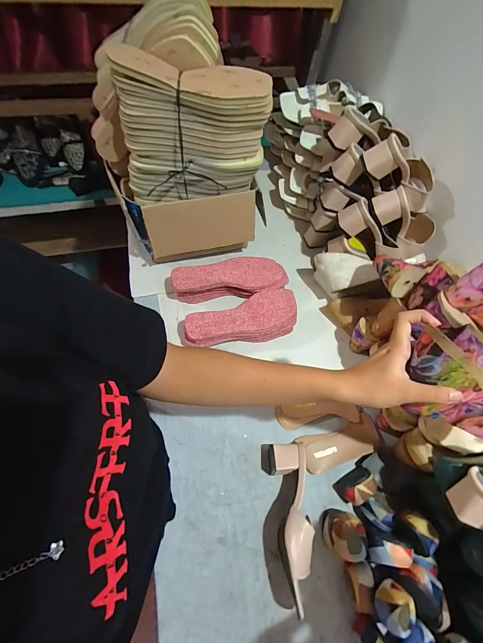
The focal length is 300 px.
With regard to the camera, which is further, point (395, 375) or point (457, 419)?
point (457, 419)

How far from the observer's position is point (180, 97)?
0.433 meters

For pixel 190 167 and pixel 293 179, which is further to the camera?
pixel 293 179

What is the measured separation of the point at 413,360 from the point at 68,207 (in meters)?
1.058

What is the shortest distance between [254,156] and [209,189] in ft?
0.339

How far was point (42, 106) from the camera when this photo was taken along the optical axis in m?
0.786

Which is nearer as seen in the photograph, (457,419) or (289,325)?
(457,419)

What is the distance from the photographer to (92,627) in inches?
7.51

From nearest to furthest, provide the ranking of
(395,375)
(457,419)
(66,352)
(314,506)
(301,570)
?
(66,352)
(395,375)
(457,419)
(301,570)
(314,506)

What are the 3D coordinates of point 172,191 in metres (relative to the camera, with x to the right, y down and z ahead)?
(-0.136, -0.258, 0.586)

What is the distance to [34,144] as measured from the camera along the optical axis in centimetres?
87.9

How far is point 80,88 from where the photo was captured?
0.820m

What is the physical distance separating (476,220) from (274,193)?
0.494 m

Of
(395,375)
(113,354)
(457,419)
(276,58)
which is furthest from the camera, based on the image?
(276,58)

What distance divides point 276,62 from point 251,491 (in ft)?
4.342

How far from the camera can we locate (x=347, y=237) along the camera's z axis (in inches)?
25.36

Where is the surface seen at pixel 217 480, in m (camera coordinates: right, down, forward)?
(-0.044, 0.289, 0.539)

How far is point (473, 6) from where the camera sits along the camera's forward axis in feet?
2.303

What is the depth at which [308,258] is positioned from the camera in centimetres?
79.1

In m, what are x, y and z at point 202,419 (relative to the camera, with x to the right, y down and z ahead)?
(-0.075, 0.191, 0.576)

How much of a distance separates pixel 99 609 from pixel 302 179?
2.754 feet

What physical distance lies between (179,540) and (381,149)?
29.99 inches

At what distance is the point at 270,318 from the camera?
2.038 feet
